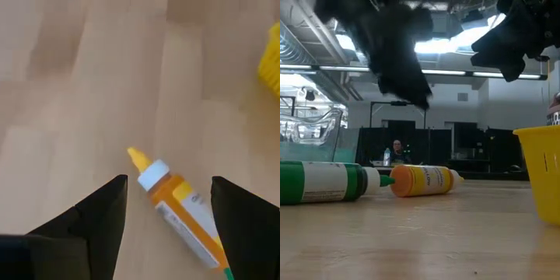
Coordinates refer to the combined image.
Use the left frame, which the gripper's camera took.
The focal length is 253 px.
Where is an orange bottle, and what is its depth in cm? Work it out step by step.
Pixel: (181, 214)
Endpoints: (169, 223), (200, 197)
Size in the image = √((200 - 169)² + (223 - 197)²) = 40 px
Physical size ≈ 3.2 cm
Depth = focal length · physical size / size in the image = 253 · 3.2 / 40 = 20.2 cm
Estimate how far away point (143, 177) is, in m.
0.21
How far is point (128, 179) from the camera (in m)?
0.23
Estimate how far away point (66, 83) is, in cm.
26.1
